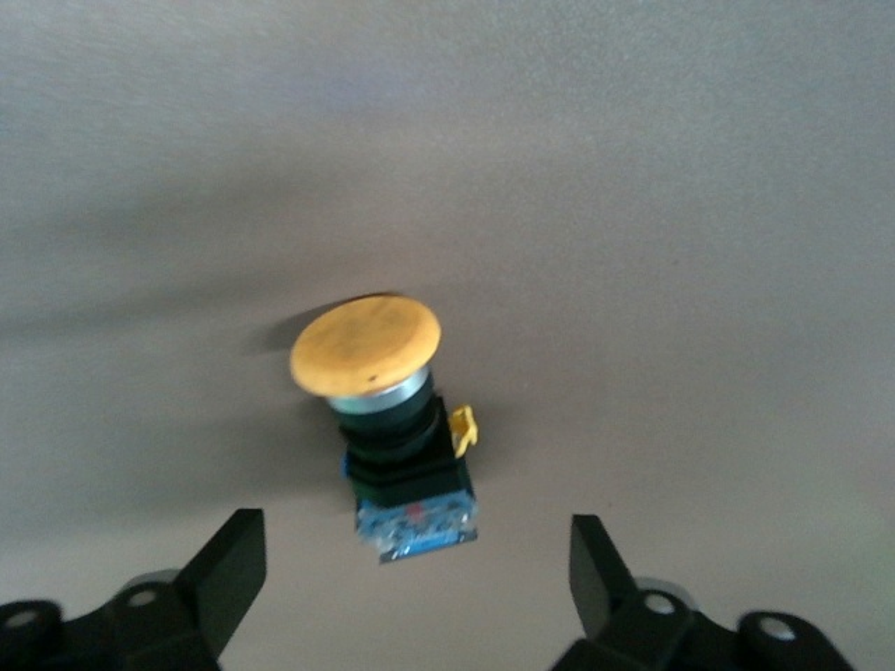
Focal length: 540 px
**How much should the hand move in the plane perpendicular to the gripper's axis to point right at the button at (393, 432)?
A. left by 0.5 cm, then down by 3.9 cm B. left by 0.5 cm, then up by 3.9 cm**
B. left by 0.5 cm, then up by 3.9 cm

